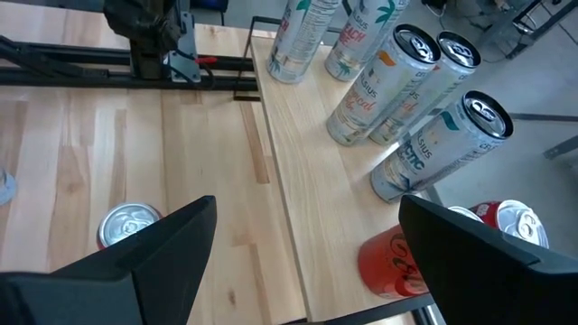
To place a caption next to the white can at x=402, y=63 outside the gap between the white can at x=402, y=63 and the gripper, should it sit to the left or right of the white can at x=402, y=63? Right.
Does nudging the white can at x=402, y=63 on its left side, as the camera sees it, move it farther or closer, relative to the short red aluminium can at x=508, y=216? Closer.
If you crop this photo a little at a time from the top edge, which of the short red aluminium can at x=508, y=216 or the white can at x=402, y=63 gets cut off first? The white can.
